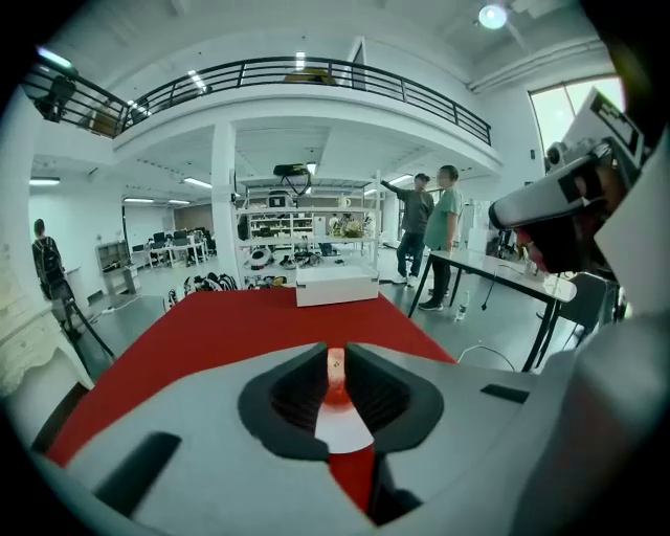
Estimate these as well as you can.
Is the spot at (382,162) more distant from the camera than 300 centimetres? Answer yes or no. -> Yes
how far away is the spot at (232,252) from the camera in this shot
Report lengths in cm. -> About 186.9 centimetres
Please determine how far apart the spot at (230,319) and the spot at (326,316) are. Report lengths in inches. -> About 10.0 inches
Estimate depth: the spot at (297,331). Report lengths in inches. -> About 13.4 inches
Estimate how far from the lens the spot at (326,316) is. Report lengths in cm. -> About 39.7 centimetres
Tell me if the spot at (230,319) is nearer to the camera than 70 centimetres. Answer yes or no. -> Yes
